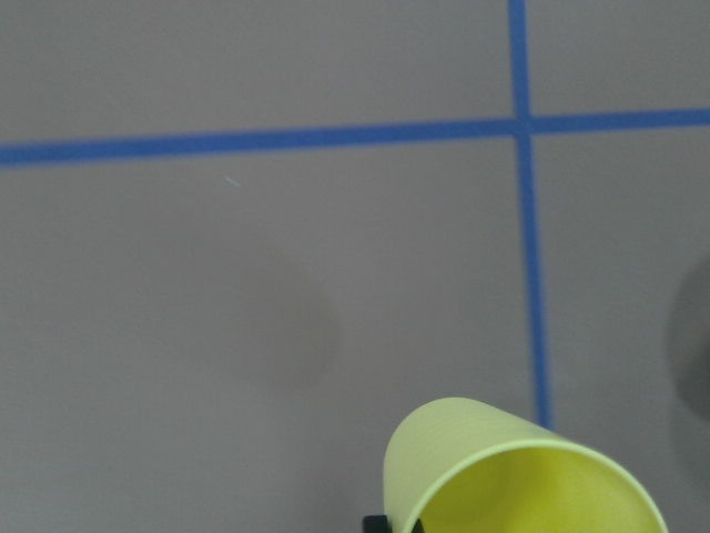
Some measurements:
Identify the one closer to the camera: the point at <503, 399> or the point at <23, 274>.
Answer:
point at <23, 274>
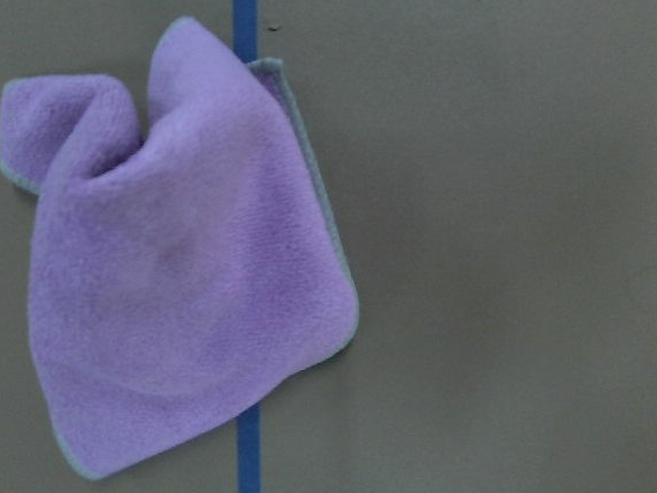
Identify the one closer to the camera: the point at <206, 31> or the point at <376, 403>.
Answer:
point at <206, 31>
